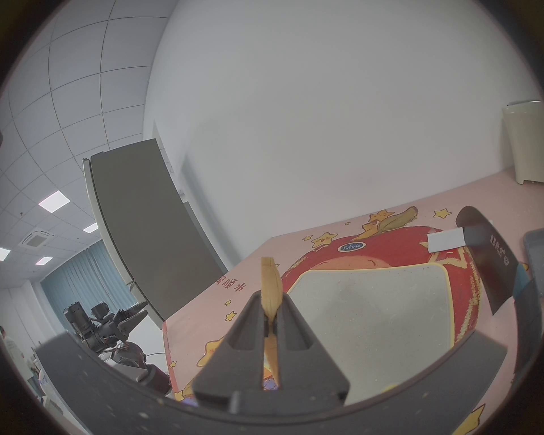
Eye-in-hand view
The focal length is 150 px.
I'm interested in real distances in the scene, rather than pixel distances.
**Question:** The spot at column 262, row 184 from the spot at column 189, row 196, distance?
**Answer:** 681mm.

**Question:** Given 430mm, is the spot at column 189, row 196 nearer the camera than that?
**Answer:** No.

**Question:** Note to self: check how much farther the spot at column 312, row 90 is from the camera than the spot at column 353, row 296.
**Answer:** 133mm.

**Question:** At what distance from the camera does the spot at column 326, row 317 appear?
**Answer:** 158mm.

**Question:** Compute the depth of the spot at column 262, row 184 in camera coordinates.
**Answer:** 556mm.

